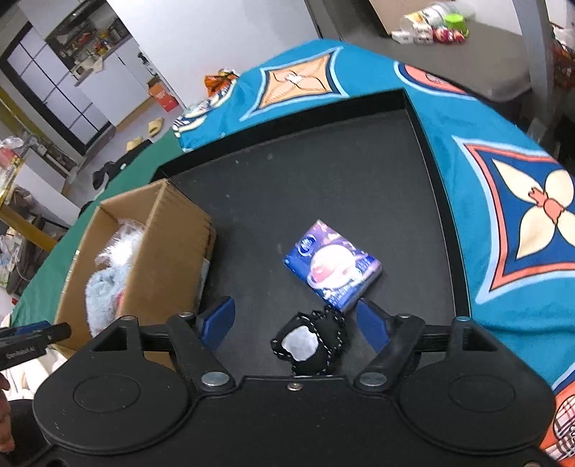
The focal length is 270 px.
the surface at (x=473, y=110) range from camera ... 25.0 centimeters.
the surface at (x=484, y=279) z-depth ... 17.9 centimeters.
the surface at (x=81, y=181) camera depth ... 200.3 centimeters.
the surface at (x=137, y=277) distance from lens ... 19.1 centimeters.
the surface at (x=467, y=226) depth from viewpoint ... 20.3 centimeters.
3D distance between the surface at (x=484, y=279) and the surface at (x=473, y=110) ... 21.4 centimeters.
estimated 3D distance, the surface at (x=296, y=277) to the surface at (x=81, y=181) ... 283.2 centimeters.
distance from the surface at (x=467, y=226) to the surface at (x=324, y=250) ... 13.2 centimeters.
